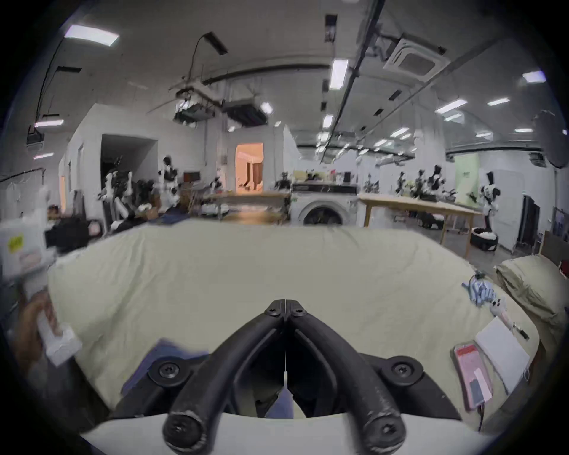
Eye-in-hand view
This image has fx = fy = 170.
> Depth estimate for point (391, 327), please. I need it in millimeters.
approximately 267 millimeters
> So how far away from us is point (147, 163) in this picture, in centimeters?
approximately 379 centimeters
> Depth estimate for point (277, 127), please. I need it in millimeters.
approximately 5721 millimeters
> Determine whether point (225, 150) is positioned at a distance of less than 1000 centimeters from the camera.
yep
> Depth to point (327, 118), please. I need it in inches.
approximately 230 inches
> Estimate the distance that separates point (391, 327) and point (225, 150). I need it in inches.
approximately 277 inches
